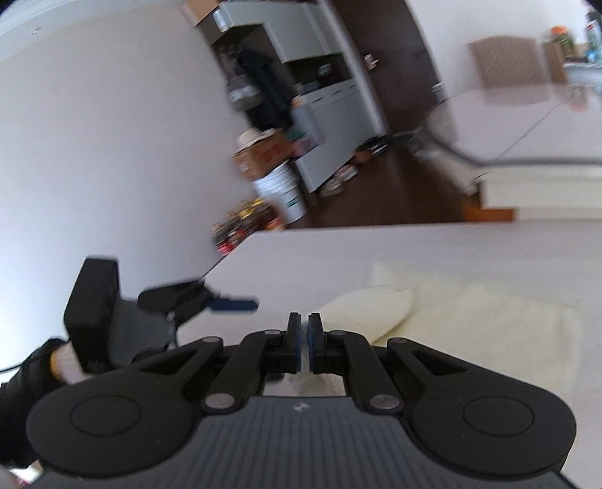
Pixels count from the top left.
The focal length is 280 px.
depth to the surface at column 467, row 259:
30 cm
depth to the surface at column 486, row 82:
101 cm
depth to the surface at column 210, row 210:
196 cm
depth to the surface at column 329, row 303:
35 cm
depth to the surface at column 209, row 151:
192 cm
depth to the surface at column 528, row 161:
24 cm
